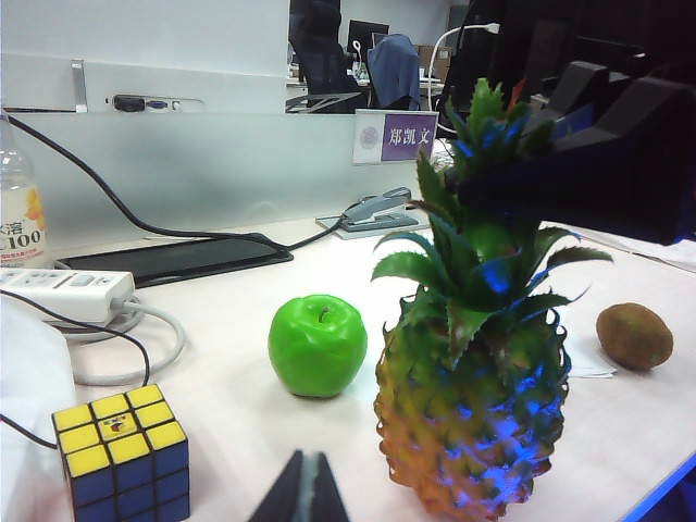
For the power strip and the pineapple to be equally far from the camera by moving only the power strip, should the power strip go away from the camera or toward the camera? Toward the camera
Which image direction, right or left, takes a centred tool away from the power strip? Right
If the image were rotated by 180 degrees, would the power strip lie to the right or left of the pineapple? Right
Which way should a wrist camera swing, left or right, to re-center its view from the glossy green apple to the pineapple? Right
If a second camera were placed far out along the first camera's view direction, facing back at it, which object would it see as more distant, the pineapple or the power strip? The pineapple
